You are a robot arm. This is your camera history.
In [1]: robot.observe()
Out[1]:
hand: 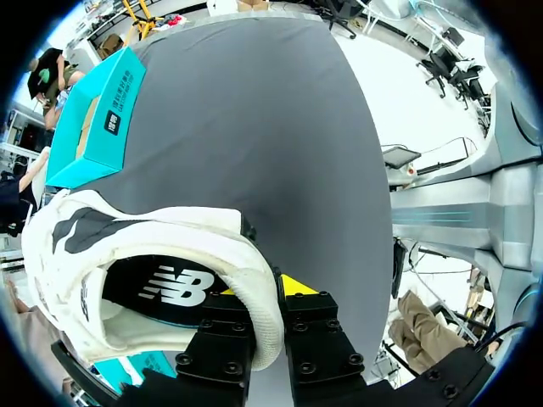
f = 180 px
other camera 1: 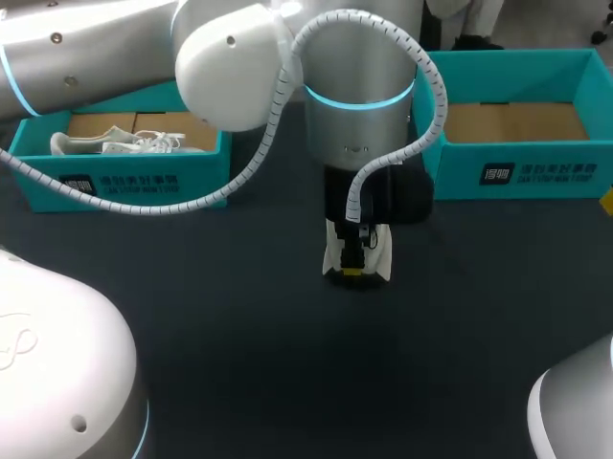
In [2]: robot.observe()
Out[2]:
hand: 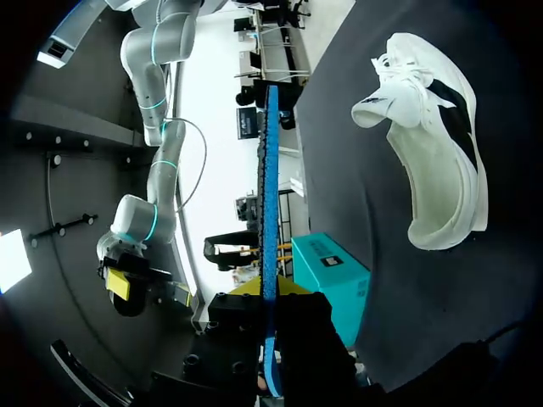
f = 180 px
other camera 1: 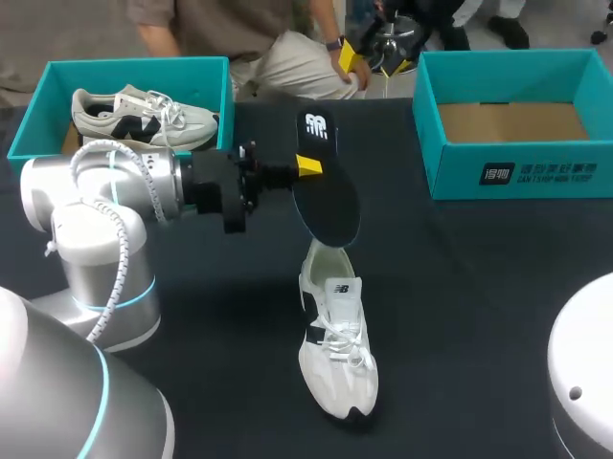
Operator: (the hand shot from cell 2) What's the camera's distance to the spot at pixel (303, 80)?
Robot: ~251.0 centimeters
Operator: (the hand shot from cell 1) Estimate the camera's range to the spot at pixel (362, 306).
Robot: ~35.7 centimeters
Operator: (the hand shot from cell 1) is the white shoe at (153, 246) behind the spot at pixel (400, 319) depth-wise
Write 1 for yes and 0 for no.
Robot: 0
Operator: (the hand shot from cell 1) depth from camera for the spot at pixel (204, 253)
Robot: ~7.8 centimeters
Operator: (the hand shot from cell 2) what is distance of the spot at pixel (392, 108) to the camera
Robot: ~10.4 centimeters
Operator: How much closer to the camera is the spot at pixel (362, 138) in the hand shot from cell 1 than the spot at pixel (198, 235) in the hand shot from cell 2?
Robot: 286.1 centimeters
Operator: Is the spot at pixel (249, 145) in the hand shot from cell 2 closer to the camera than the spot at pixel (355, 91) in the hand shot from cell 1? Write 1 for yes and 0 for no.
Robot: 0
